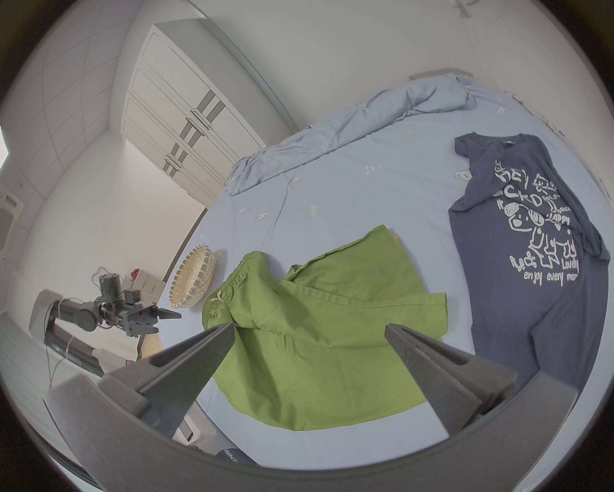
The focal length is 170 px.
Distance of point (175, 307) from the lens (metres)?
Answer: 0.451 metres
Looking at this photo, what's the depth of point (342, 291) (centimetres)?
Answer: 26.2 centimetres
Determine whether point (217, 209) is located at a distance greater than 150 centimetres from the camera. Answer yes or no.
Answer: no
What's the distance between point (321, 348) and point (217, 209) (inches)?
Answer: 44.0 inches
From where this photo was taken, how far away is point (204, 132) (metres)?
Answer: 1.142 metres
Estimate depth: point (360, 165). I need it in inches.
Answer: 17.4 inches
